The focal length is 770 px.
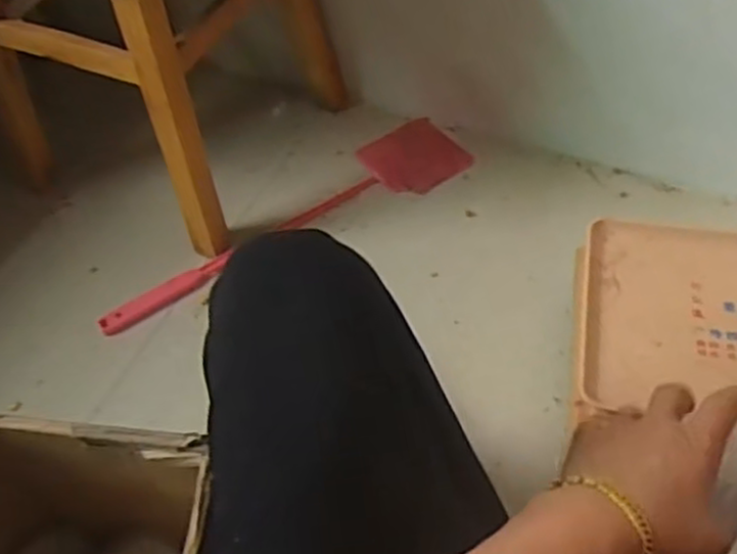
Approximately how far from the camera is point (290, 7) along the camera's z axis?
3.374 feet

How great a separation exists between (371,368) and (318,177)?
0.677 meters

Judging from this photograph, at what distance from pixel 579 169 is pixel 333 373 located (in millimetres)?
731

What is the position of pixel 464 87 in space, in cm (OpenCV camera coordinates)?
(12.9, -25.4, 103.9)

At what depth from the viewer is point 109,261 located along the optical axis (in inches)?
40.88

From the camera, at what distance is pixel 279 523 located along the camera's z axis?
1.251 feet

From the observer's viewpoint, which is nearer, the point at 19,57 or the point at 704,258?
the point at 704,258

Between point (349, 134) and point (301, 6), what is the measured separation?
0.187m

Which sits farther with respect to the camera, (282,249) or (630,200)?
(630,200)

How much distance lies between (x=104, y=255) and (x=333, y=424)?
727 millimetres

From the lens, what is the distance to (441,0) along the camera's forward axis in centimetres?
96.6

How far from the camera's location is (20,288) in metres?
0.971

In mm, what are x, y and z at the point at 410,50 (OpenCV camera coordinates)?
(56, -301, 1030)

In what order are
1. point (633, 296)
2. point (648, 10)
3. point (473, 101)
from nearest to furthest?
1. point (633, 296)
2. point (648, 10)
3. point (473, 101)

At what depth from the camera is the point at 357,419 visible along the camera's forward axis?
1.307ft

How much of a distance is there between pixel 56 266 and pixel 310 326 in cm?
71.1

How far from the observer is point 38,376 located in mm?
921

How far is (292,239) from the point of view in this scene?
417 millimetres

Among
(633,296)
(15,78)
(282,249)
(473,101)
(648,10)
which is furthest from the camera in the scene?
(473,101)

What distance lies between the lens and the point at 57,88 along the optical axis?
99.3 cm

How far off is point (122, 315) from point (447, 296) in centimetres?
39.7

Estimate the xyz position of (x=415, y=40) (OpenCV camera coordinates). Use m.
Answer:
(0.061, -0.310, 1.015)
